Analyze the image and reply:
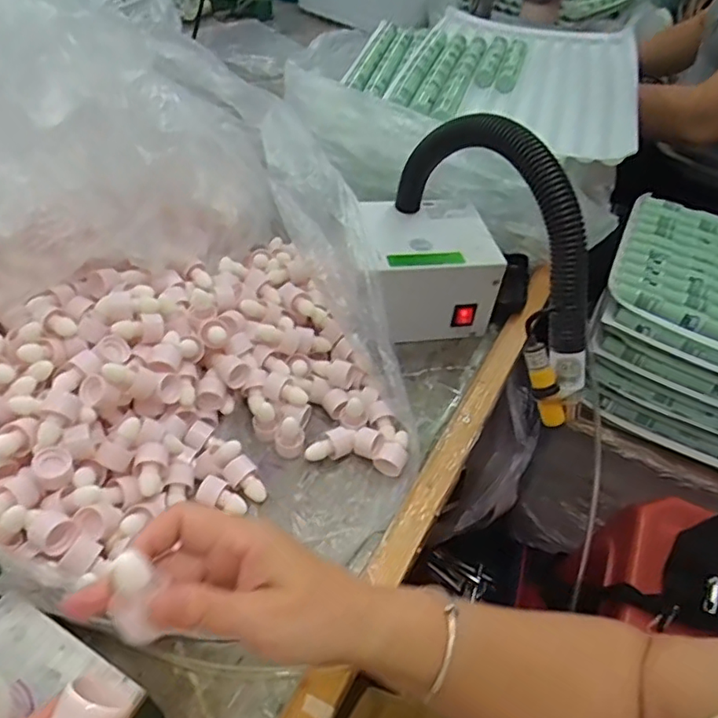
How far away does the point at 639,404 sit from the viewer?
0.809 meters

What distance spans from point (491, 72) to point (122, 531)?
0.735 m

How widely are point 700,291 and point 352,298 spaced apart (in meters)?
0.499

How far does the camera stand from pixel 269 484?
0.509 meters

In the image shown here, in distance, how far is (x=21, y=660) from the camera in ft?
1.178

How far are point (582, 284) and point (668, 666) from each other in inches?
10.31

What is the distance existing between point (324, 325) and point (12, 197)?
0.290 meters

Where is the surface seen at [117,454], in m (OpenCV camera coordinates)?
(-0.187, 0.074, 0.453)

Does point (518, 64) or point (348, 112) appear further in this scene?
point (518, 64)

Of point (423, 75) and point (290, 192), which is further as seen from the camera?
point (423, 75)

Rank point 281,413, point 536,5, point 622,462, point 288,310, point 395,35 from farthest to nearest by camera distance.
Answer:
point 536,5 → point 395,35 → point 622,462 → point 288,310 → point 281,413

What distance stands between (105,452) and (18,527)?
0.250ft

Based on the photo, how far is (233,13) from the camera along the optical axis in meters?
1.368

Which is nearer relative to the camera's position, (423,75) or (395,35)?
(423,75)

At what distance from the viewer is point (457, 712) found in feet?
1.069

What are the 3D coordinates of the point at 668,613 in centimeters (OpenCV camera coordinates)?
(33.2, 27.3, 62.9)

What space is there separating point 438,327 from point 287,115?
27.6 cm

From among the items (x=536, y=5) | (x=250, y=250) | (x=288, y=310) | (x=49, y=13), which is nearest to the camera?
(x=49, y=13)

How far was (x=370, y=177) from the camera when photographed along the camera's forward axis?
2.274 feet

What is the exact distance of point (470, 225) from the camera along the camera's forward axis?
2.088ft

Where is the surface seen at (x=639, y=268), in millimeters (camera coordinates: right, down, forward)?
(372, -120, 778)

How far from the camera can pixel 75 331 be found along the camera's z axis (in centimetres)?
49.6

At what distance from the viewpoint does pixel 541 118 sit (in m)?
0.812
